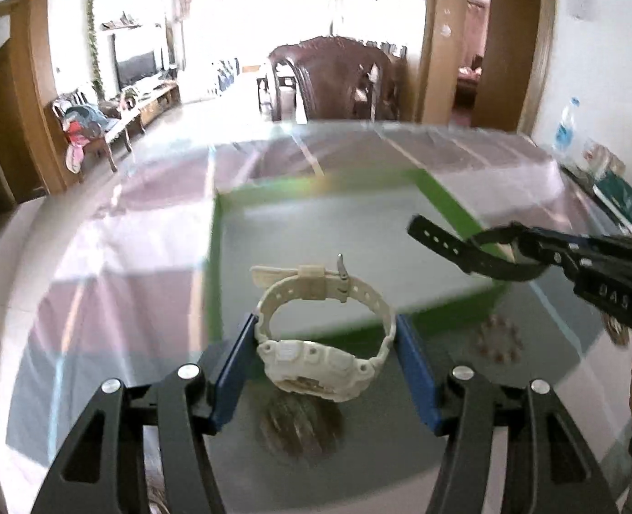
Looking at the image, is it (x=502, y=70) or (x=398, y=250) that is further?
(x=502, y=70)

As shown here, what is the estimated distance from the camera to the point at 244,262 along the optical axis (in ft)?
1.07

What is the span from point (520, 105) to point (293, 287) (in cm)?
328.9

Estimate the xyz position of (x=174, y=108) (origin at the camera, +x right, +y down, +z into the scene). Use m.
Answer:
(-2.313, -2.361, 3.653)

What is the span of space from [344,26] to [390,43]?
2.67 meters

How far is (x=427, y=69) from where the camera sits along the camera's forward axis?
68.58 inches

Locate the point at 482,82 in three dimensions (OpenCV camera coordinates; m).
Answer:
(1.972, -2.062, 2.420)

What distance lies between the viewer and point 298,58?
0.80 m

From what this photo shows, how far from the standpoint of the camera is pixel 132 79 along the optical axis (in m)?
2.89

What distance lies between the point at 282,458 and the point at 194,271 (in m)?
0.23

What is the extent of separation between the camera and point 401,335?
100mm

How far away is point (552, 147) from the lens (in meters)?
0.70

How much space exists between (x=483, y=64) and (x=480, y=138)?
115.28 inches

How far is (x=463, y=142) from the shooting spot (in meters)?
0.62

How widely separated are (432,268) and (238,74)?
568.7 cm

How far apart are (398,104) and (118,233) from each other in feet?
8.77

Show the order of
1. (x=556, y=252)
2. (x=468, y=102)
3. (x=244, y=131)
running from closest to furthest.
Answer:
(x=556, y=252)
(x=244, y=131)
(x=468, y=102)

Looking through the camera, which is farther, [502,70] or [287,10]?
[287,10]

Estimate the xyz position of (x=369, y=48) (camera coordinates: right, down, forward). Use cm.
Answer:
(18.6, -74.1, 78.2)

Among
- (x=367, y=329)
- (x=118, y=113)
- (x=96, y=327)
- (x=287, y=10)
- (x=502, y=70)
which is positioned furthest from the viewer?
(x=287, y=10)

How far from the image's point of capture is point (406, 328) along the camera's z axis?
100mm

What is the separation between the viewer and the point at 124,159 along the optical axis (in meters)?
2.36

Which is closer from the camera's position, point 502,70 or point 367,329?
point 367,329
